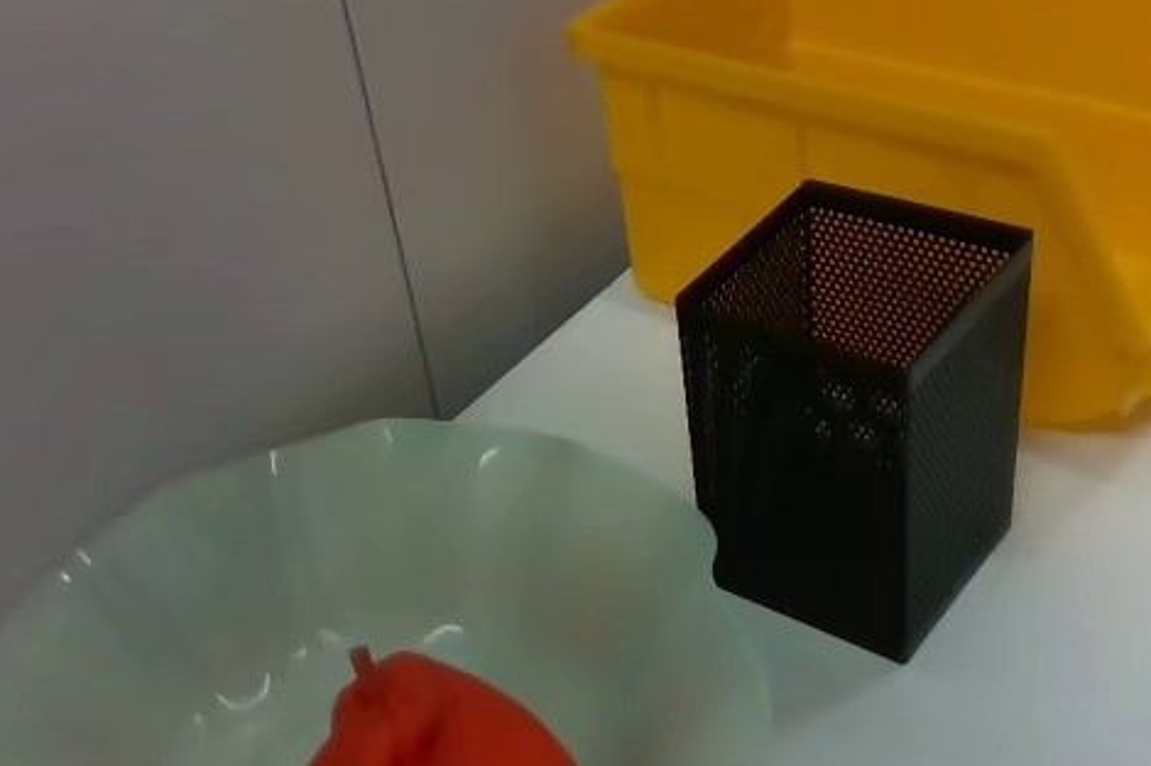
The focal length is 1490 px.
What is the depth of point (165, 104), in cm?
44.9
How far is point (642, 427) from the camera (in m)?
0.534
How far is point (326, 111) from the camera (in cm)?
50.3
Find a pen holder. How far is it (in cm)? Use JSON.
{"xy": [873, 402], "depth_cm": 37.9}
